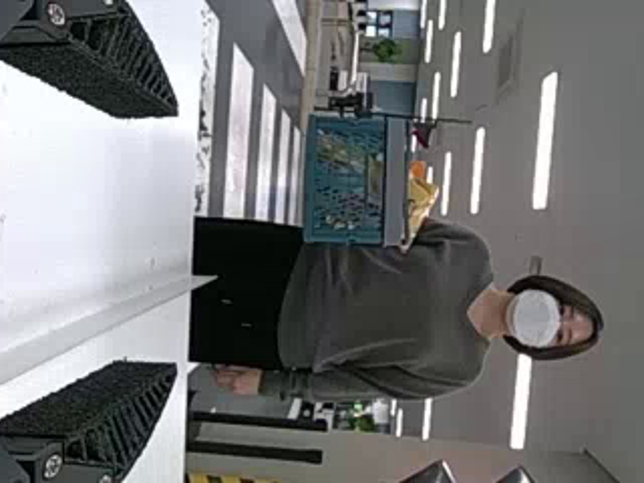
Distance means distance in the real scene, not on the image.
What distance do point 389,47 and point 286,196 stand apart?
7.260 meters

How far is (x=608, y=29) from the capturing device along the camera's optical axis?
307.9cm

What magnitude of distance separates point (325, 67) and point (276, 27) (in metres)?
3.181

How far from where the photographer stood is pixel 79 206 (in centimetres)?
43.6

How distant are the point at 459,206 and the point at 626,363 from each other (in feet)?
15.938

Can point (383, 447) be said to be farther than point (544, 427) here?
No

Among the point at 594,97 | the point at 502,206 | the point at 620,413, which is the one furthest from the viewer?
the point at 502,206

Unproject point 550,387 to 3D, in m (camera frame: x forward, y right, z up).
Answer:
(3.544, 1.899, -1.215)

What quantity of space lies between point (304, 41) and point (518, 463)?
5700mm

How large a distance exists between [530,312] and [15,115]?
1059mm

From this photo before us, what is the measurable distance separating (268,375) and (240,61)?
2849 mm

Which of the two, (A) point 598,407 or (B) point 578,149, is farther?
(B) point 578,149

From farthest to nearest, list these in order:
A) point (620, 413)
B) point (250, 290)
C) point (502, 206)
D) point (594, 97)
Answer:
point (502, 206), point (594, 97), point (620, 413), point (250, 290)

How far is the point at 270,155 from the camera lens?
14.875 feet

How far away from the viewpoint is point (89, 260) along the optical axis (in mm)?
455

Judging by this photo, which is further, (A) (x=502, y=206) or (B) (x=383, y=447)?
(A) (x=502, y=206)

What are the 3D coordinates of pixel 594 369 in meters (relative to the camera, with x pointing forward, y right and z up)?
(2.933, 1.887, -0.886)

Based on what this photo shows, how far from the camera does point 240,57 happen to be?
328.5 cm

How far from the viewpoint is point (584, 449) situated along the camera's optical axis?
9.731 ft

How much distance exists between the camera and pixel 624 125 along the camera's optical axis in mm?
2806

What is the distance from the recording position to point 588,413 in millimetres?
2964

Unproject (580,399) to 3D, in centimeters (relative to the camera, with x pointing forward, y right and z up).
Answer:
(307.4, 187.2, -114.6)

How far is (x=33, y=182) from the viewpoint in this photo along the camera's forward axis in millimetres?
373
